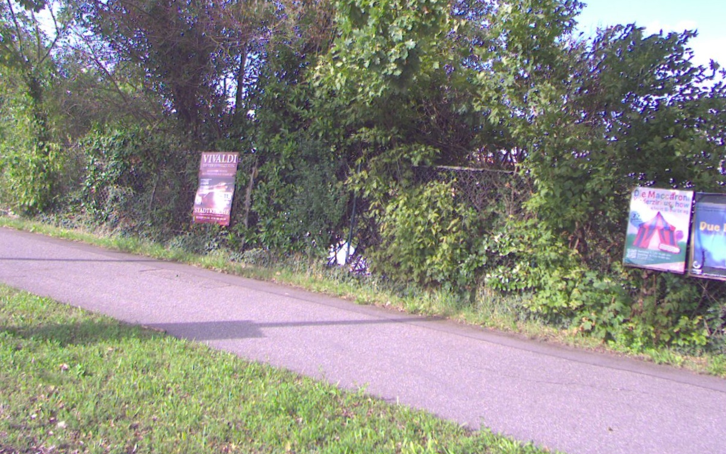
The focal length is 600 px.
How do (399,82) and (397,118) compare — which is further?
(397,118)

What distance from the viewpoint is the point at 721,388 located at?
5.54m

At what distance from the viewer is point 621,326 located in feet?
21.3

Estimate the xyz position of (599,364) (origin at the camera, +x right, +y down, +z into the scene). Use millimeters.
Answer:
(2294, 1290, 5941)

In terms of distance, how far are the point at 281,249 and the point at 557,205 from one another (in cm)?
421

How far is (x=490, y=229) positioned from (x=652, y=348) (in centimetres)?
223

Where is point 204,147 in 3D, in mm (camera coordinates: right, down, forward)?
(-2923, -1401, 10766)

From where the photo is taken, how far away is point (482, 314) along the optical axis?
7381mm

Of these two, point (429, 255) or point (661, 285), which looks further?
point (429, 255)

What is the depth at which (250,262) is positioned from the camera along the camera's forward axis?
9420mm

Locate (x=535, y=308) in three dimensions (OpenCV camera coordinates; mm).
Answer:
(1964, 900, 6946)

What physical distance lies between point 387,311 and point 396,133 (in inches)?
94.6

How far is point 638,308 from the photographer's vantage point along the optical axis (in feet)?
21.7

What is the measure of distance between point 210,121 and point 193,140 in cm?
51

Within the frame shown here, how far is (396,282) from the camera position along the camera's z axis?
8.13m

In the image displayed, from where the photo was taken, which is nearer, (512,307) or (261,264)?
(512,307)

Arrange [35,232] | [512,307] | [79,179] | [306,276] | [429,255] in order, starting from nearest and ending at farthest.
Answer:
[512,307] → [429,255] → [306,276] → [35,232] → [79,179]

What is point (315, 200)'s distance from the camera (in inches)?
345

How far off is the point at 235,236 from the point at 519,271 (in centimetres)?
463

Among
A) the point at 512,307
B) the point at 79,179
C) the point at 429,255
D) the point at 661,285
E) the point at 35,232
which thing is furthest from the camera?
the point at 79,179

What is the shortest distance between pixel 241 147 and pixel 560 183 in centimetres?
573

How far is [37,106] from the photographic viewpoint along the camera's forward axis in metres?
12.1

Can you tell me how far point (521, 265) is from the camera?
7438 millimetres
